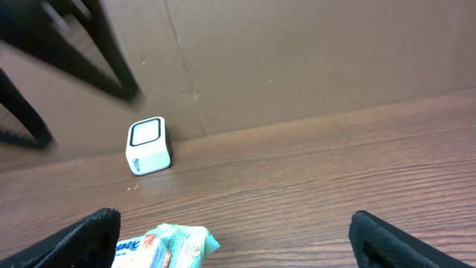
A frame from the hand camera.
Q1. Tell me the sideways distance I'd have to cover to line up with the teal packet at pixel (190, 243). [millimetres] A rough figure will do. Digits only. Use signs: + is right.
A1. -35

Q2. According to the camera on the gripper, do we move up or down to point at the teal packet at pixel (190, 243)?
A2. down

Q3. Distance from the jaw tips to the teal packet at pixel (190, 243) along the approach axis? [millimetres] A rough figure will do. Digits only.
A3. 61

